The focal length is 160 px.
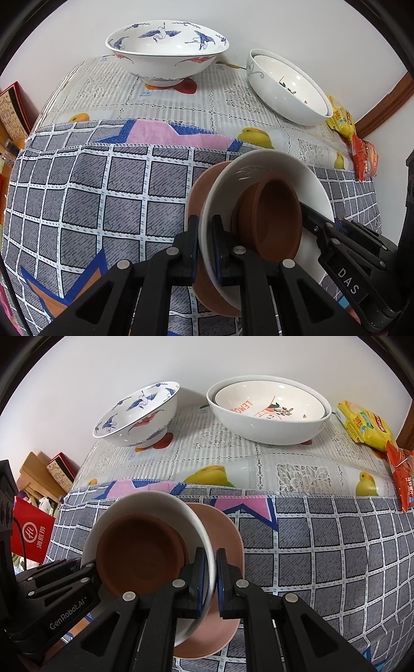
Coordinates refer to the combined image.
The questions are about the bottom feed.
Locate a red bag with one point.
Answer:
[31, 532]

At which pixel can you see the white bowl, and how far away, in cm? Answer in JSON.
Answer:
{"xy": [155, 502], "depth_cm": 12.4}

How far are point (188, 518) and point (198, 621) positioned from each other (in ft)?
0.22

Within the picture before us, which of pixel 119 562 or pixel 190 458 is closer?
pixel 119 562

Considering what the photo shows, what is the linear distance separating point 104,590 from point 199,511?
0.12m

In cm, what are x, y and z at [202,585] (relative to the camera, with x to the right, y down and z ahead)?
(-0.4, 4.0, 8.0)

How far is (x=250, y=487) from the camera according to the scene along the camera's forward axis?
184mm

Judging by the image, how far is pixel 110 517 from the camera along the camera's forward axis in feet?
0.41

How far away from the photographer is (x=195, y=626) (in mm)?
72

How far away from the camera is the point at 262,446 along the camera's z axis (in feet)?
0.71

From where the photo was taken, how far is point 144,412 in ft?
0.94

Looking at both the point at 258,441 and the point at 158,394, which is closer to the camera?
the point at 258,441

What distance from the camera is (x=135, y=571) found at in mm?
116

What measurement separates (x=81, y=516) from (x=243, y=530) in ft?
0.83

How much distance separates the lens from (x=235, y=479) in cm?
18.8

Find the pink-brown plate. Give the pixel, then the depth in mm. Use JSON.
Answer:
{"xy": [228, 532], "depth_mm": 132}

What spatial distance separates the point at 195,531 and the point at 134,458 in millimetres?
224

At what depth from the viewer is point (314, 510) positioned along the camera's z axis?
15.7 centimetres

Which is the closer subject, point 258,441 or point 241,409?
point 258,441

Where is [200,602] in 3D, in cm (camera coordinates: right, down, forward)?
(-0.5, 4.4, 7.0)
